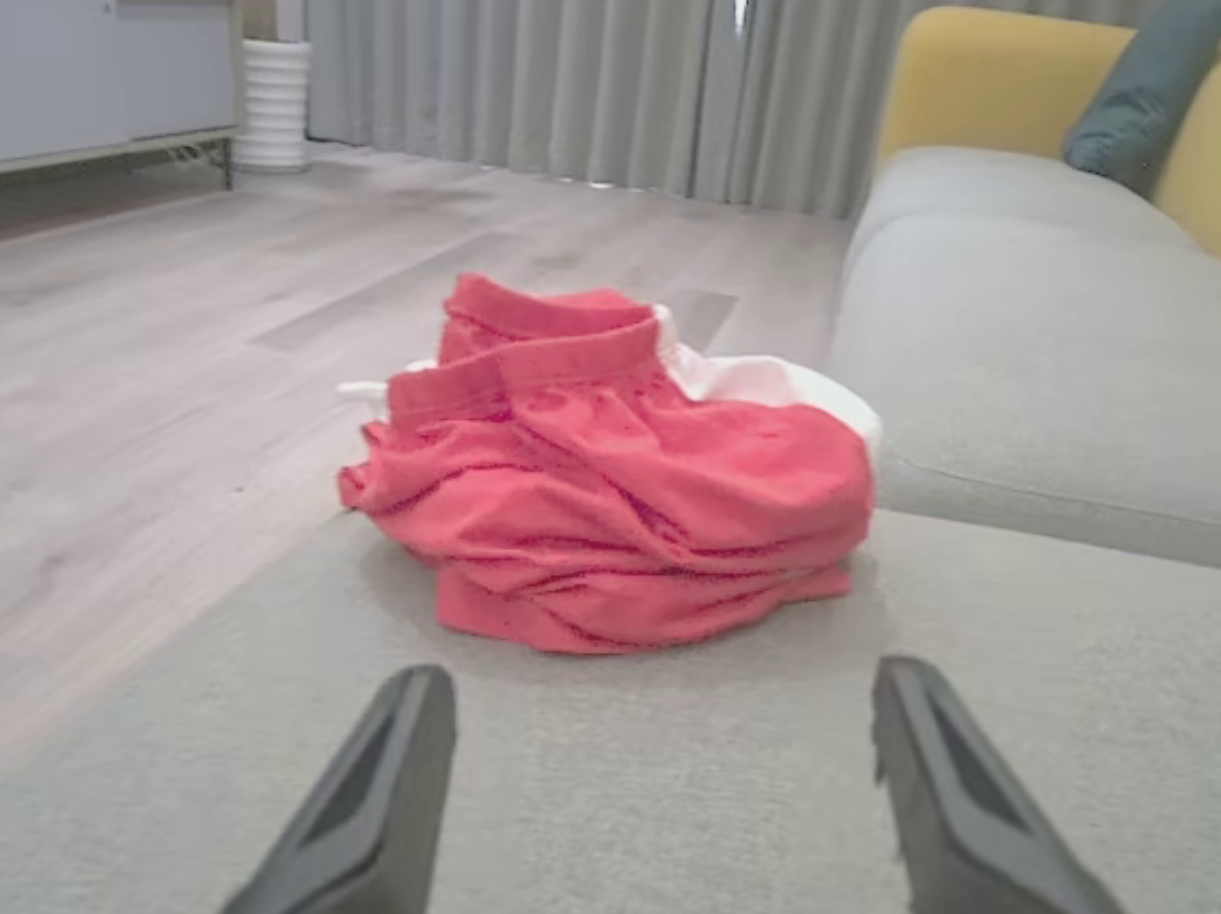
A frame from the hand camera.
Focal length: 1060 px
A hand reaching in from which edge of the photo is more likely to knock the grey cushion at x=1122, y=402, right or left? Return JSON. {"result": "right"}
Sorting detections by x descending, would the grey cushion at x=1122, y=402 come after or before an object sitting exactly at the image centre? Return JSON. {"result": "before"}
